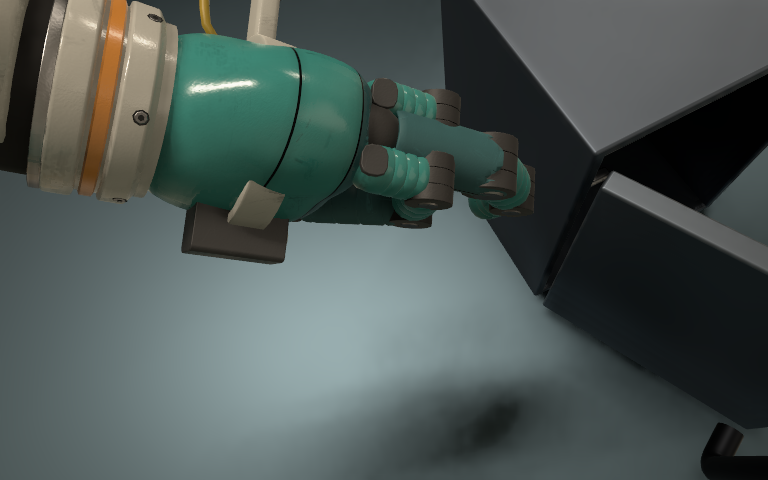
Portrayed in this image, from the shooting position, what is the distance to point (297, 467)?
1.461ft

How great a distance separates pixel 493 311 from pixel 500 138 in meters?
0.308

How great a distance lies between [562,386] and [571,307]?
0.073 m

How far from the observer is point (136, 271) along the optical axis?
53.8cm

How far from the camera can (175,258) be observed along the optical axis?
1.763 feet

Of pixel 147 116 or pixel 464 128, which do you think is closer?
pixel 147 116

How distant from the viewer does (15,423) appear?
1.624 feet

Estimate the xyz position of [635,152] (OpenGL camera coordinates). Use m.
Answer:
(0.237, 0.083, -0.502)

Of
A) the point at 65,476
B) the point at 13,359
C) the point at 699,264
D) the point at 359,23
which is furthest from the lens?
the point at 359,23

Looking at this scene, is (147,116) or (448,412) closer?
(147,116)

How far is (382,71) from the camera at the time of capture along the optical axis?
59.0 centimetres

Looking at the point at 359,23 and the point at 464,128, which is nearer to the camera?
the point at 464,128

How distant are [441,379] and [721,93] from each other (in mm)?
298

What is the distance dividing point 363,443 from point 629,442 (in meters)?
0.212

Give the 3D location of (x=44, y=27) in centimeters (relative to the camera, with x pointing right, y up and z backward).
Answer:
(-8.3, 5.2, -13.0)

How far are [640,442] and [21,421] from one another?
54.4cm

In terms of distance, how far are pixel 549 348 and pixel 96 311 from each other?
43.3cm

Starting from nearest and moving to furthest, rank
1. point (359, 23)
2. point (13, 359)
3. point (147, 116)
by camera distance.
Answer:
point (147, 116)
point (13, 359)
point (359, 23)

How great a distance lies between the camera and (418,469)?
432 mm

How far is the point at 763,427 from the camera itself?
37.4 cm

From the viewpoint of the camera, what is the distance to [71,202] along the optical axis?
58.2cm

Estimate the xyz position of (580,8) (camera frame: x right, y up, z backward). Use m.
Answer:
(0.106, 0.124, -0.286)

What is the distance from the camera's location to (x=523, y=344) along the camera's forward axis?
18.01 inches
